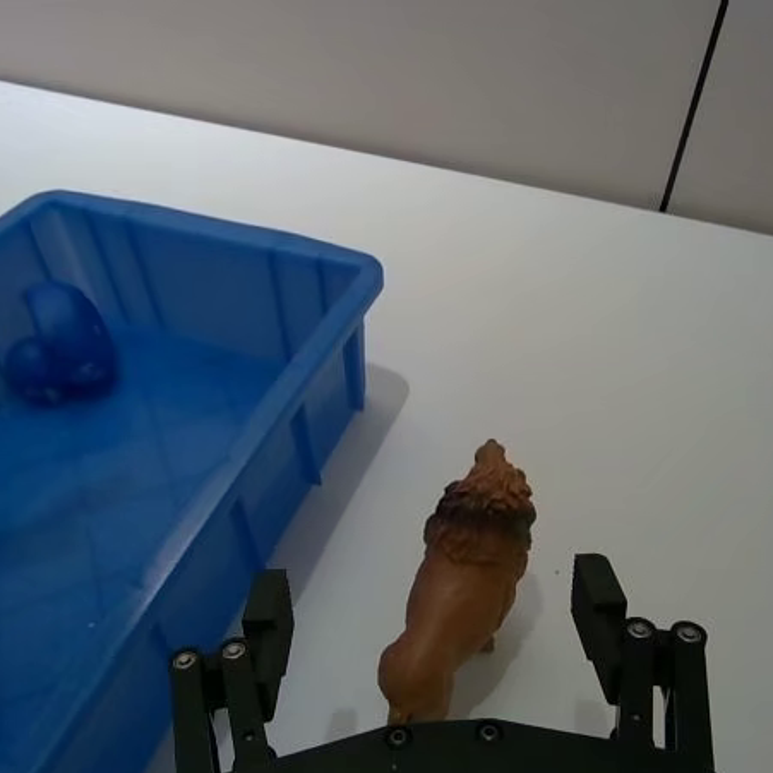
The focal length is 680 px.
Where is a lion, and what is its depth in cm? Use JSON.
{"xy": [467, 568], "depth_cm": 20.6}
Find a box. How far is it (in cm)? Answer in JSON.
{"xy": [194, 228], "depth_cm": 29.7}
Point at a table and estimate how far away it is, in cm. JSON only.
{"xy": [724, 379], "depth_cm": 34.1}
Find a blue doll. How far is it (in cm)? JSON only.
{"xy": [60, 343], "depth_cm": 30.0}
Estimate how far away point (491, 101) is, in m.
0.451
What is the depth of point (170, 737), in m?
0.220
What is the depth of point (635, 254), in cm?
41.5
